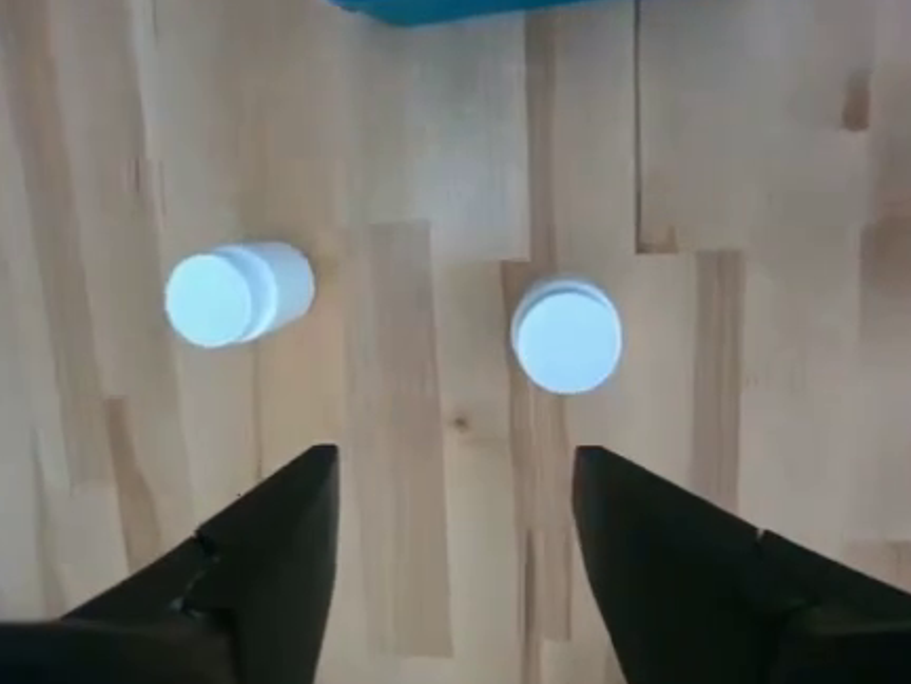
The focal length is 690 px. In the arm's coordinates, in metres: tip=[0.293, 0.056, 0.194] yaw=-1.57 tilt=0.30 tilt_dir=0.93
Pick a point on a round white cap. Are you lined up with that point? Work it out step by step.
Round white cap: pixel (566, 328)
Going straight down, the gripper lands at: (531, 353)
Gap right in the picture ≈ 0.011 m
Gap up in the picture ≈ 0.009 m
Picture right, in the arm's axes = (cos(yaw), sin(yaw)) = (cos(-1.57), sin(-1.57)) = (0.001, -1.000)
Picture up, in the arm's axes = (-sin(yaw), cos(yaw)) = (1.000, 0.001)
Move = gap right × picture right + gap up × picture up = 0.011 × (0.001, -1.000) + 0.009 × (1.000, 0.001) = (0.009, -0.011) m
New position = tip + move = (0.293, 0.056) + (0.009, -0.011) = (0.302, 0.045) m
Length of the move = √(0.009² + (-0.011)²) = 0.014 m
Lined up (within 0.02 m)? 0.014 < 0.02, so yes
